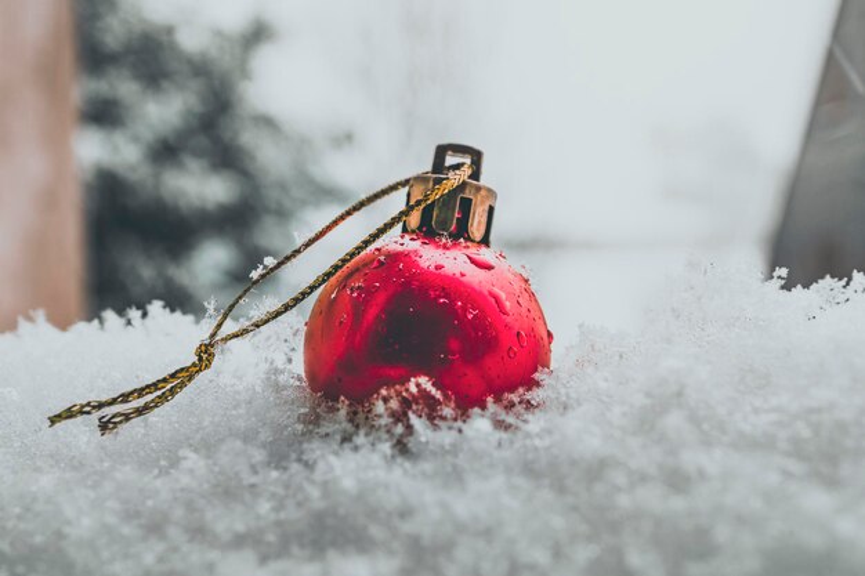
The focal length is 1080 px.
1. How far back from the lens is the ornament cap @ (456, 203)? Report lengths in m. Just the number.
0.142
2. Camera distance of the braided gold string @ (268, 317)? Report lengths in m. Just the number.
0.140
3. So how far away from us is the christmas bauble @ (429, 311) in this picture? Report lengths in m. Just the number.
0.131
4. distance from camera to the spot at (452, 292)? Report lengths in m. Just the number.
0.133
